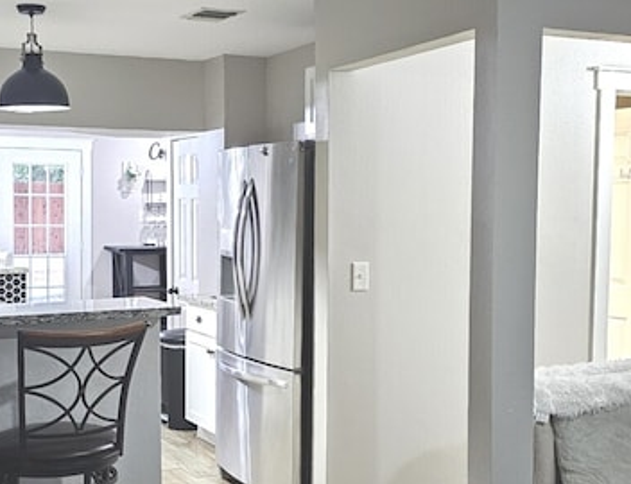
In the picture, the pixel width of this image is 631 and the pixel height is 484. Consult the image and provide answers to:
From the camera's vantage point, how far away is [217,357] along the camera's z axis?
5366 millimetres

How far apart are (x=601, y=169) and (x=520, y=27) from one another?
1.49 meters

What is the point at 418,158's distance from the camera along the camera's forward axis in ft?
15.1

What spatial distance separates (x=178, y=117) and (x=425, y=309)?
2.42 m

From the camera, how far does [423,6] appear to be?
3.76 meters

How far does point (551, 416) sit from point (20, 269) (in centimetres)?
378

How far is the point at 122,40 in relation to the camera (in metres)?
5.60

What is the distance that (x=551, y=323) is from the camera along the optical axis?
4650mm

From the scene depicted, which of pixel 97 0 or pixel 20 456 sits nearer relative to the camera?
pixel 20 456

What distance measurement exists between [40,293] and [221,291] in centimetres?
420

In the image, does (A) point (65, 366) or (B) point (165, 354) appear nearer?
(A) point (65, 366)

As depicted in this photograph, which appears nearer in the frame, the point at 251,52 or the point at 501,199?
the point at 501,199

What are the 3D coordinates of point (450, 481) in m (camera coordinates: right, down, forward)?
(0.64, 1.15, 4.78)

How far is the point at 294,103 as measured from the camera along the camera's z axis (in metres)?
6.02

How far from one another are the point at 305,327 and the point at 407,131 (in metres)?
1.02

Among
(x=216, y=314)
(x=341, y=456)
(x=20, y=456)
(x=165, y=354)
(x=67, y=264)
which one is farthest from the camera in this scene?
(x=67, y=264)

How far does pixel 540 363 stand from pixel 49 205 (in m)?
5.78

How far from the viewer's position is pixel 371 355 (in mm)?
4540

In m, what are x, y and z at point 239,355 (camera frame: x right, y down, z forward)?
(-0.39, 0.59, 5.07)

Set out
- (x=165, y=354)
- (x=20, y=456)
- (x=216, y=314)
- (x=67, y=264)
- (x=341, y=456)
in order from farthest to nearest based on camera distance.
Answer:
(x=67, y=264)
(x=165, y=354)
(x=216, y=314)
(x=341, y=456)
(x=20, y=456)

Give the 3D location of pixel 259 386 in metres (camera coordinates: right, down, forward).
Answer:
(-0.28, 0.71, 4.85)

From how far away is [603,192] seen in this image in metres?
4.70

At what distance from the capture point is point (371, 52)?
4.07 metres
